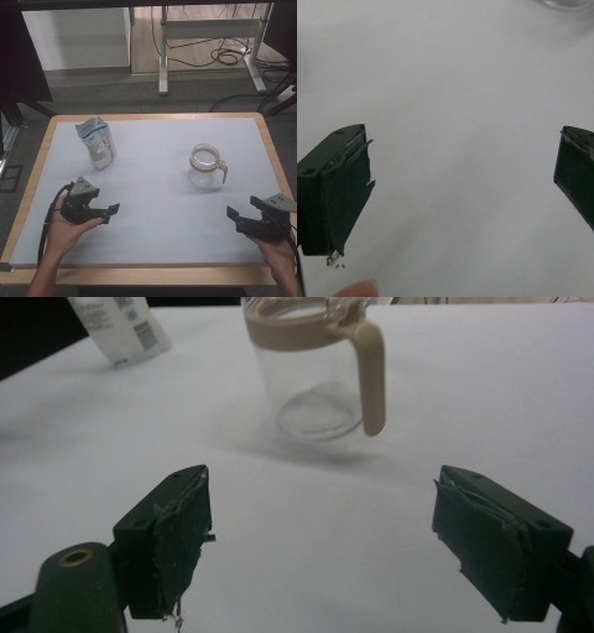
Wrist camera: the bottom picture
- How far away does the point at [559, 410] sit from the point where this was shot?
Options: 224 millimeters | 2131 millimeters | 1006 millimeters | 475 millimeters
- 224 millimeters
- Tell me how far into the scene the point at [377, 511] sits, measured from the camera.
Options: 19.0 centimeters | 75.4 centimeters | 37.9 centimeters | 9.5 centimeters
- 19.0 centimeters
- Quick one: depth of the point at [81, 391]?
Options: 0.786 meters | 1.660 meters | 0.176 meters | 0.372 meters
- 0.372 meters
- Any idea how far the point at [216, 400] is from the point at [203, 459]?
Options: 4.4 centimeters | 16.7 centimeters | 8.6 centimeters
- 8.6 centimeters
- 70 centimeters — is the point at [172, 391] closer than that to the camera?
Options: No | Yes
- Yes
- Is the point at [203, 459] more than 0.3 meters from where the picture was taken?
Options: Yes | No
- No
